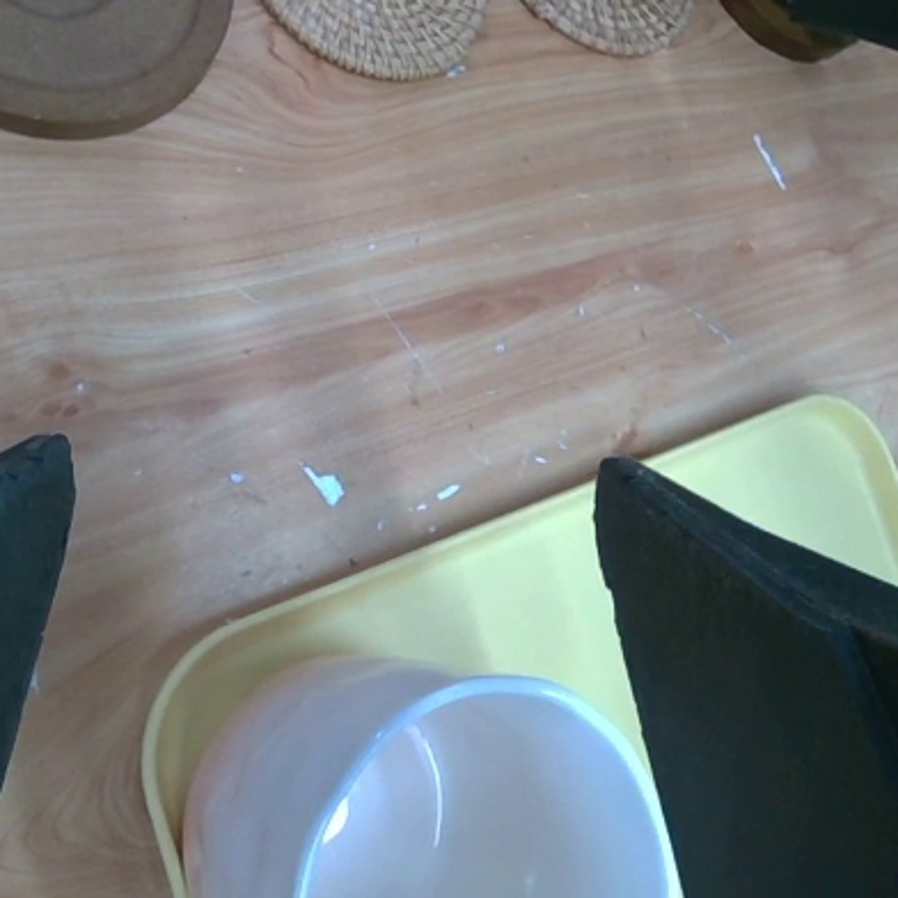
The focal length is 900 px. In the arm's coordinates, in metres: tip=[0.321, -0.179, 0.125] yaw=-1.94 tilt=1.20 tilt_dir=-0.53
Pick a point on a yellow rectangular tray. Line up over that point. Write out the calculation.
Yellow rectangular tray: at (500, 599)
Spot straight below the gripper: (178, 530)
Gap right in the picture: about 0.104 m
Gap up in the picture: about -0.014 m
Picture right, in the arm's axes = (cos(yaw), sin(yaw)) = (cos(-1.94), sin(-1.94)) = (-0.361, -0.933)
Picture up, in the arm's axes = (-sin(yaw), cos(yaw)) = (0.933, -0.361)
Move = gap right * picture right + gap up * picture up = 0.104 * (-0.361, -0.933) + (-0.014) * (0.933, -0.361) = (-0.051, -0.092) m
Goal = tip + move = (0.321, -0.179) + (-0.051, -0.092) = (0.270, -0.271) m
Length of the move = sqrt((-0.051)^2 + (-0.092)^2) = 0.105 m
Lined up to begin with (within 0.02 m)? 0.105 >= 0.02, so no
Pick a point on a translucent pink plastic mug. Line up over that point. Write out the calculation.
Translucent pink plastic mug: at (440, 761)
Spot straight below the gripper: (178, 530)
Gap right in the picture: about 0.073 m
Gap up in the picture: about -0.060 m
Picture right, in the arm's axes = (cos(yaw), sin(yaw)) = (cos(-1.94), sin(-1.94)) = (-0.361, -0.933)
Picture up, in the arm's axes = (-sin(yaw), cos(yaw)) = (0.933, -0.361)
Move = gap right * picture right + gap up * picture up = 0.073 * (-0.361, -0.933) + (-0.060) * (0.933, -0.361) = (-0.082, -0.046) m
Goal = tip + move = (0.321, -0.179) + (-0.082, -0.046) = (0.239, -0.225) m
Length of the move = sqrt((-0.082)^2 + (-0.046)^2) = 0.094 m
Lined up to begin with (within 0.02 m)? 0.094 >= 0.02, so no
